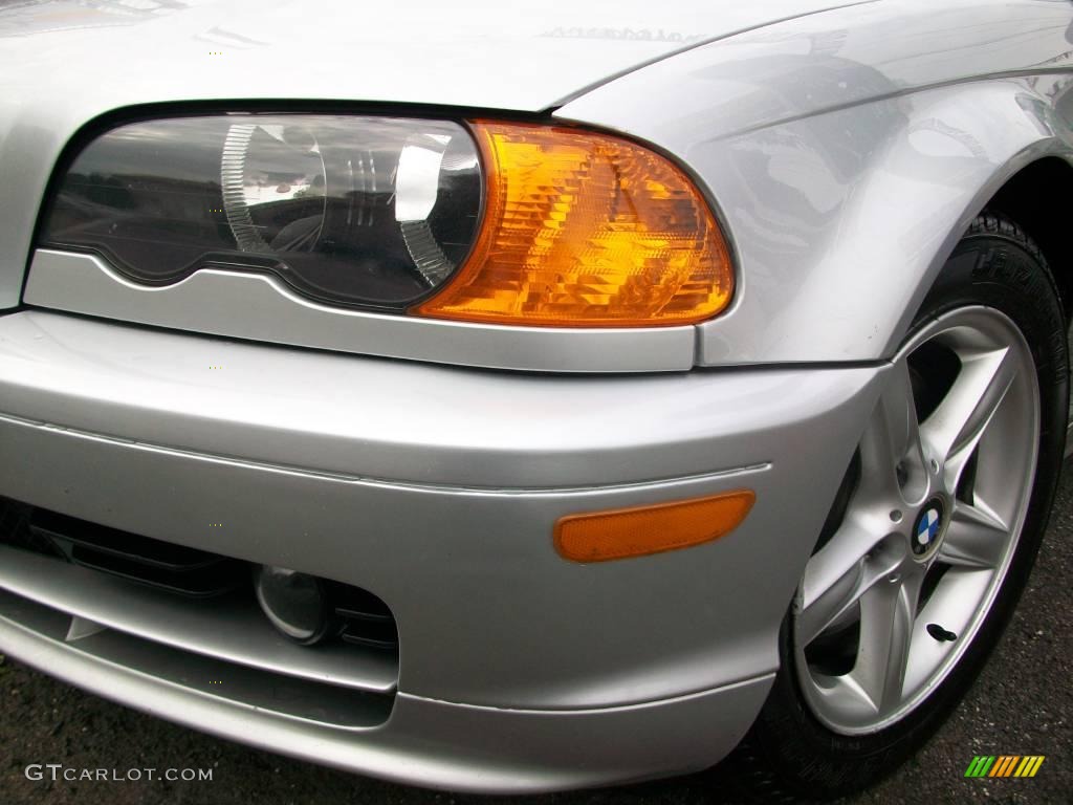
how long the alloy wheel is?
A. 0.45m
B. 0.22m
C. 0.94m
A. 0.45m
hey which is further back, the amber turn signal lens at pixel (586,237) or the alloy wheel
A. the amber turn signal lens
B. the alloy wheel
B. the alloy wheel
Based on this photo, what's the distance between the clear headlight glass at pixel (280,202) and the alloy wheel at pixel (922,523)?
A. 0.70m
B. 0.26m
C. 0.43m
A. 0.70m
